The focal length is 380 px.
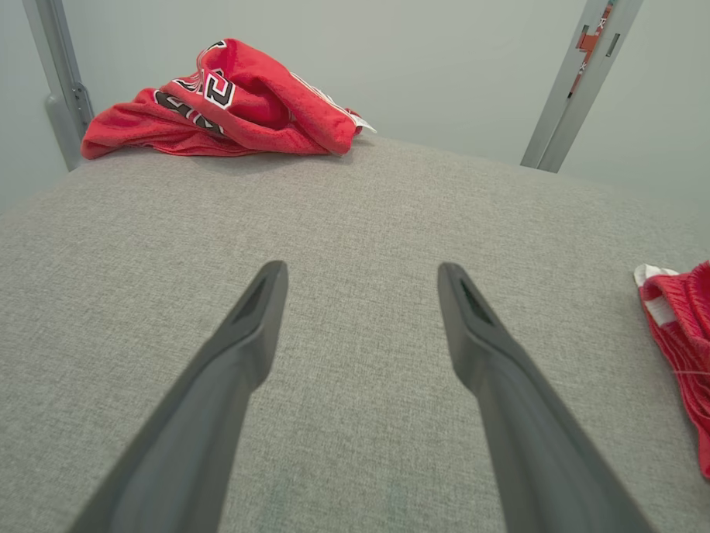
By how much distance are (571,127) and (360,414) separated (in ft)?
2.297

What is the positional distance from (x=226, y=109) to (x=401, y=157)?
18.5 centimetres

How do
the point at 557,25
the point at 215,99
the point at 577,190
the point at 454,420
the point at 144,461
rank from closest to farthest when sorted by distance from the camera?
the point at 144,461 → the point at 454,420 → the point at 215,99 → the point at 577,190 → the point at 557,25

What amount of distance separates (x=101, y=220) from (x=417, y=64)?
1.934 ft

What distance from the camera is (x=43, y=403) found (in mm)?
171

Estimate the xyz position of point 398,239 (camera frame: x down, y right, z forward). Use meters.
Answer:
(-0.021, 0.032, 0.278)

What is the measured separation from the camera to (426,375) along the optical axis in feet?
0.658

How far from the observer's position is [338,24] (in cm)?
64.5

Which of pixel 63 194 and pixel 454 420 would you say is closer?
pixel 454 420

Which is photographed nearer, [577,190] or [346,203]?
[346,203]

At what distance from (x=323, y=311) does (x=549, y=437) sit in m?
0.171

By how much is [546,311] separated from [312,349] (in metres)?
0.150

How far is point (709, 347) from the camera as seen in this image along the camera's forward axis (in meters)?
0.189

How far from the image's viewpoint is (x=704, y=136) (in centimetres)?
62.8

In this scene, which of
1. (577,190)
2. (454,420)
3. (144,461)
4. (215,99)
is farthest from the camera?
(577,190)

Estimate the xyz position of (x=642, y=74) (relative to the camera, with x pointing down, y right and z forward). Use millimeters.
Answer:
(-315, 471, 595)

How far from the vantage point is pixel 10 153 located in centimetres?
65.8

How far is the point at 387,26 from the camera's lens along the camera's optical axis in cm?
63.2

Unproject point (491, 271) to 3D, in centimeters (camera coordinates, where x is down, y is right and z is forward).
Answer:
(0.3, 9.5, 26.4)

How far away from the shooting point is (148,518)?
54 millimetres

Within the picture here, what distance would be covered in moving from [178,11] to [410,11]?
1.434 ft

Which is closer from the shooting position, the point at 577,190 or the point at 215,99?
the point at 215,99

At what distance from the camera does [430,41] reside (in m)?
0.632
